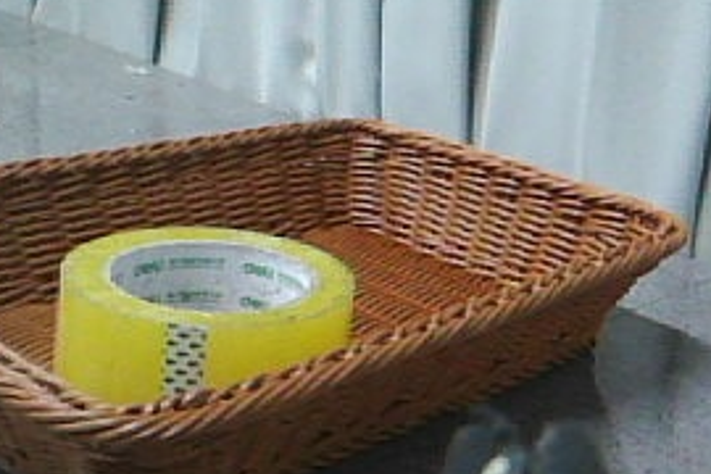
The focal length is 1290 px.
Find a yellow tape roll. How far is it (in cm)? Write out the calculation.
Position in the image: (161, 312)
Edges: (56, 326), (351, 289)
Span in pixels = sqrt((351 - 56)^2 + (326 - 289)^2) = 297 px
Actual span: about 10.5 cm
Depth = focal length * actual span / span in pixels = 1290 * 10.5 / 297 = 45.6 cm
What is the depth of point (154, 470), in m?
0.395
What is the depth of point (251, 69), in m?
1.014
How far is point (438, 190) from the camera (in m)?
0.697
